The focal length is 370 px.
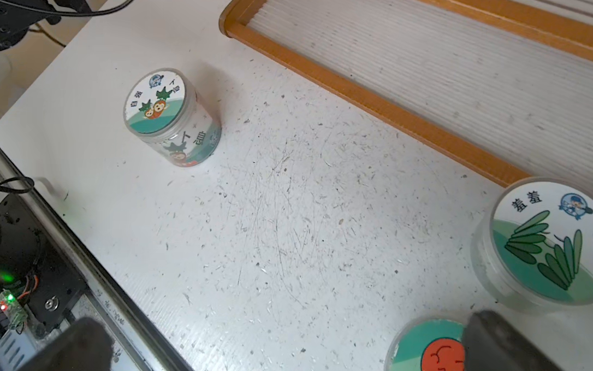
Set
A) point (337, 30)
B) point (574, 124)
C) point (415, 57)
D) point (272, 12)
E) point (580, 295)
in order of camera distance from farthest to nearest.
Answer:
point (272, 12)
point (337, 30)
point (415, 57)
point (574, 124)
point (580, 295)

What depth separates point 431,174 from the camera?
38.9 cm

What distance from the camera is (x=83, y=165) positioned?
50.4 centimetres

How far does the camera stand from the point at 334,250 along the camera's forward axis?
1.275ft

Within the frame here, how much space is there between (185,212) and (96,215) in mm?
129

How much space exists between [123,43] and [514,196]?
0.576 m

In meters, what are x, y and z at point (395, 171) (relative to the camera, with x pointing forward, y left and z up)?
(0.399, -0.105, 0.017)

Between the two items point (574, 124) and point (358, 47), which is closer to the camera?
point (574, 124)

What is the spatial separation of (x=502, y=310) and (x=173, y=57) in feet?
1.625

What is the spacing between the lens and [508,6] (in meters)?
0.253

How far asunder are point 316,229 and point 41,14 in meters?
0.303

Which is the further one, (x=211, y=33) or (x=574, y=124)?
(x=211, y=33)

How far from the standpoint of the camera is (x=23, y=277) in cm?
44.6

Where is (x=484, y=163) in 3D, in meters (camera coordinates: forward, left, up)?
(0.372, -0.185, 0.023)

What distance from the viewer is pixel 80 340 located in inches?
3.46

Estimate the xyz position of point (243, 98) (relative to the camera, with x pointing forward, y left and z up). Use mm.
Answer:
(476, 70, 110)

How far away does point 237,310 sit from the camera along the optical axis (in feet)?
1.292

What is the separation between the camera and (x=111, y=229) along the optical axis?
461 millimetres

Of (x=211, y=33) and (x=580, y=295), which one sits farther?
(x=211, y=33)

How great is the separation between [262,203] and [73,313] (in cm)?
25.2

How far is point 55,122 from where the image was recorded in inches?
21.51

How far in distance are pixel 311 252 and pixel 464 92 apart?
23.4 cm

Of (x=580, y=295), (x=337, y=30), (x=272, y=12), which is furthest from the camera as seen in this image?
(x=272, y=12)
